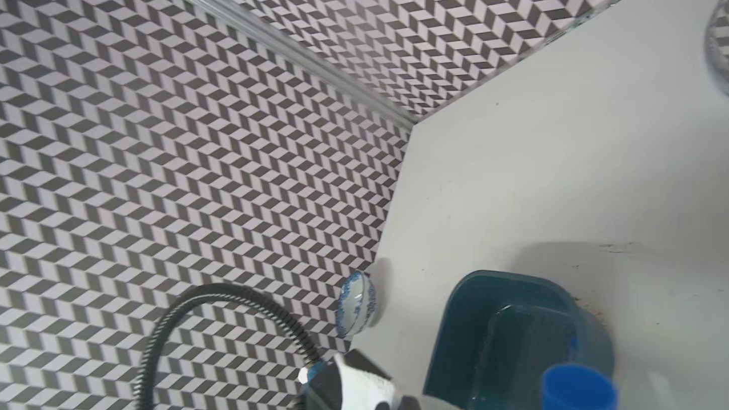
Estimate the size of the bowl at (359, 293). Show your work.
Real span ≈ 11.9 cm
Edge pixels: (347, 339), (365, 274)
Span in the image = √((365 − 347)² + (339 − 274)²) = 67 px
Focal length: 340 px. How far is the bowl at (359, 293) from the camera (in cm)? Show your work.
Distance from the camera = focal length × real span / span in the image = 340 × 11.9 / 67 = 60.4 cm
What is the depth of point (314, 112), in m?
0.732
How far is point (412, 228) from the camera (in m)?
0.634
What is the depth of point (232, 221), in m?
0.652
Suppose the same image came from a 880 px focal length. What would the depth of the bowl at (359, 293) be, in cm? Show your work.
Distance from the camera = focal length × real span / span in the image = 880 × 11.9 / 67 = 156.3 cm
